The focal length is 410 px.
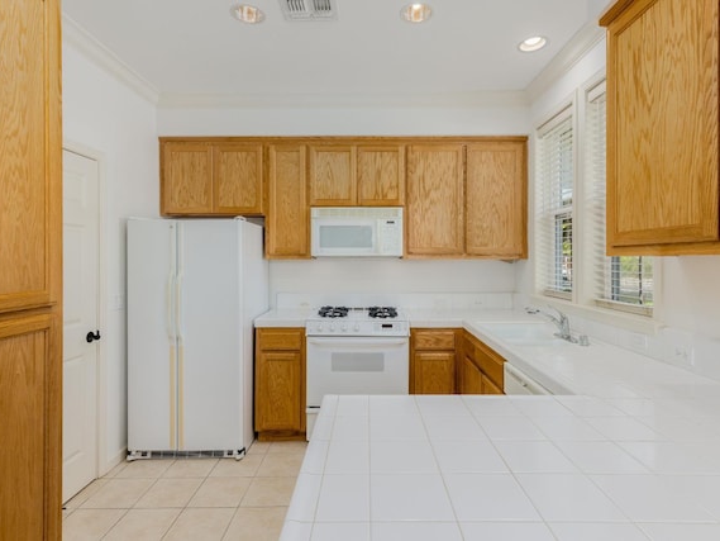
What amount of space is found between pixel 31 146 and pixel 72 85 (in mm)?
1522

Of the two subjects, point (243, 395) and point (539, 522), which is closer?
point (539, 522)

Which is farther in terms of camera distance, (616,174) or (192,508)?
(192,508)

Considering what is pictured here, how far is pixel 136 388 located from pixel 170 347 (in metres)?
0.36

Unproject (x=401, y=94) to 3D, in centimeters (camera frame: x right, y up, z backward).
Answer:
(34, 140, -325)

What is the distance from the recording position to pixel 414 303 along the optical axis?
3596 millimetres

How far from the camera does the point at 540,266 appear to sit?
315 cm

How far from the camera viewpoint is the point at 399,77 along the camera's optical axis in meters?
2.97

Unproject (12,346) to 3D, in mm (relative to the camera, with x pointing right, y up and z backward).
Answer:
(-979, -214, -1181)

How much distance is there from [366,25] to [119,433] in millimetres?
3047

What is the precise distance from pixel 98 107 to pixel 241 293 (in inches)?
57.8

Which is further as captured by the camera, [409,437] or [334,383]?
[334,383]

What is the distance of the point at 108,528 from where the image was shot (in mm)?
2157

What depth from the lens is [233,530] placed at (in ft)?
6.89

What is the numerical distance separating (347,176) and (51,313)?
232 centimetres

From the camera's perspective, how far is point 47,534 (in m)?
1.32

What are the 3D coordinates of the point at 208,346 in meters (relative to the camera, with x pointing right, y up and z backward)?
(-1.03, -0.52, -2.83)

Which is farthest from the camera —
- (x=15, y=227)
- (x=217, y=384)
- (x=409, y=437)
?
(x=217, y=384)

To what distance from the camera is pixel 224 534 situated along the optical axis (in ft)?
6.80

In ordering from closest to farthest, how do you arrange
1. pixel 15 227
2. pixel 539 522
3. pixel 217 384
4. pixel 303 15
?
pixel 539 522
pixel 15 227
pixel 303 15
pixel 217 384

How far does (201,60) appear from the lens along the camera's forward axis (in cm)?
274

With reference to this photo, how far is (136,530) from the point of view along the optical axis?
214 cm

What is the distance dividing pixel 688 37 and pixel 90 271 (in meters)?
3.04
